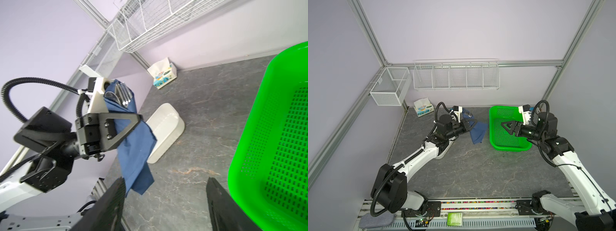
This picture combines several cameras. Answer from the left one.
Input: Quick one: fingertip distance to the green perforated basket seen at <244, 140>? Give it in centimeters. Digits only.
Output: 25.5
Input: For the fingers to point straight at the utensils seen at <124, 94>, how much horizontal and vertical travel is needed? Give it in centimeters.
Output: 7.3 left, 0.5 up
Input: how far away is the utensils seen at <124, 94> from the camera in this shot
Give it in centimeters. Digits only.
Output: 24.2
